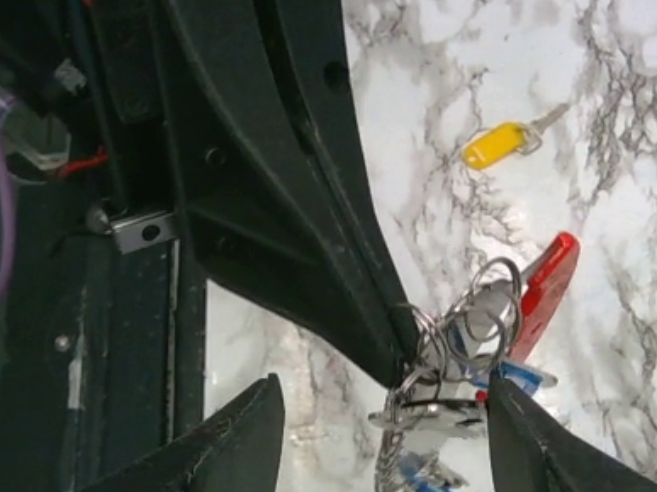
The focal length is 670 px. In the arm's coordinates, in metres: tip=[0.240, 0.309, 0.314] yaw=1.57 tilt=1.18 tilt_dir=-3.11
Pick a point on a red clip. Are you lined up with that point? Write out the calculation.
Red clip: at (549, 275)
Spot straight below the gripper: (403, 421)
Offset right in the image ≈ 0.043 m
Offset up in the image ≈ 0.042 m
Image right, in the arm's axes = (cos(yaw), sin(yaw)) = (cos(1.57), sin(1.57)) = (0.001, 1.000)
Image up, in the arm's axes = (-sin(yaw), cos(yaw)) = (-1.000, 0.001)
Move = offset right × image right + offset up × image up = 0.043 × (0.001, 1.000) + 0.042 × (-1.000, 0.001) = (-0.042, 0.043) m
Target = tip + move = (0.240, 0.309) + (-0.042, 0.043) = (0.198, 0.352) m
Distance to move = √((-0.042)² + 0.043²) = 0.060 m
Lined up (within 0.02 m)? 0.060 ≥ 0.02, so no
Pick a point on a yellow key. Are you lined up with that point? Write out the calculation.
Yellow key: at (496, 145)
Spot straight below the gripper: (403, 421)
Offset right in the image ≈ 0.046 m
Offset up in the image ≈ 0.236 m
Image right, in the arm's axes = (cos(yaw), sin(yaw)) = (cos(1.57), sin(1.57)) = (0.001, 1.000)
Image up, in the arm's axes = (-sin(yaw), cos(yaw)) = (-1.000, 0.001)
Move = offset right × image right + offset up × image up = 0.046 × (0.001, 1.000) + 0.236 × (-1.000, 0.001) = (-0.236, 0.046) m
Target = tip + move = (0.240, 0.309) + (-0.236, 0.046) = (0.004, 0.355) m
Distance to move = √((-0.236)² + 0.046²) = 0.240 m
Lined up (within 0.02 m)? 0.240 ≥ 0.02, so no
